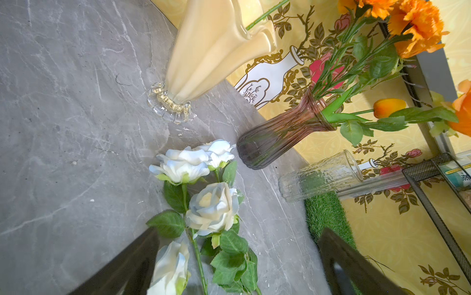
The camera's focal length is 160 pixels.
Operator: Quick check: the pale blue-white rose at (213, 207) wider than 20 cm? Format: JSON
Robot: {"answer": false}
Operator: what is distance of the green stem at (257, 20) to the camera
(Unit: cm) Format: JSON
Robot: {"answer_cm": 26.0}
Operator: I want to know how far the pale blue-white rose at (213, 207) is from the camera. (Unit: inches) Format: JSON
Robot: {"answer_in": 8.6}
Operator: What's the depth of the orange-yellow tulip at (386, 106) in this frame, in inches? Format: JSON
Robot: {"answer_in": 11.5}
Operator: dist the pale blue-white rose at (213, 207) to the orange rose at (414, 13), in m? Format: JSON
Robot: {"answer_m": 0.351}
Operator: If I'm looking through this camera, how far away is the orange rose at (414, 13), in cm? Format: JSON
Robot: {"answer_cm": 21.1}
